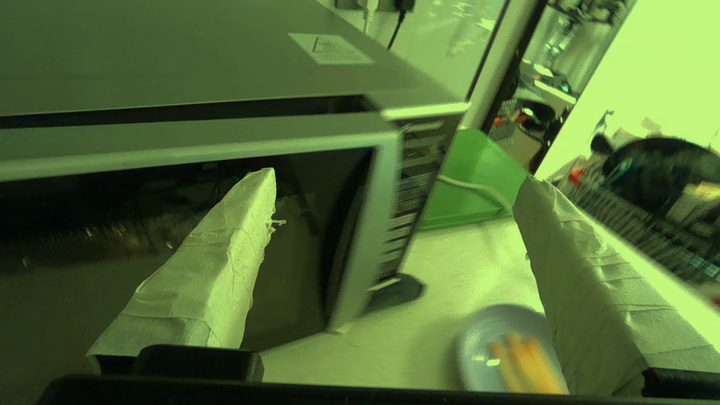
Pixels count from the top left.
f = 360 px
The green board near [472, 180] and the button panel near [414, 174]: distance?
The distance is about 17.7 in.

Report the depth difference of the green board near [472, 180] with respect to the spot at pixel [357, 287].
14.7 in more distance.

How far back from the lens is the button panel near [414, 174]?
I'd say 13.5 in.

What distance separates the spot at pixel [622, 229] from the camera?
About 45.1 in from the camera.

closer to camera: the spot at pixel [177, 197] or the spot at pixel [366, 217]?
The closer one is the spot at pixel [177, 197].

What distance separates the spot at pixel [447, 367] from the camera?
Depth: 17.5 in.

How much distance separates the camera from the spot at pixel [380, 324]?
Close to 18.5 in.

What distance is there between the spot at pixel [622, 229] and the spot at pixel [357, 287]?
44.7 in or so.

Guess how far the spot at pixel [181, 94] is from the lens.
About 9.6 in.

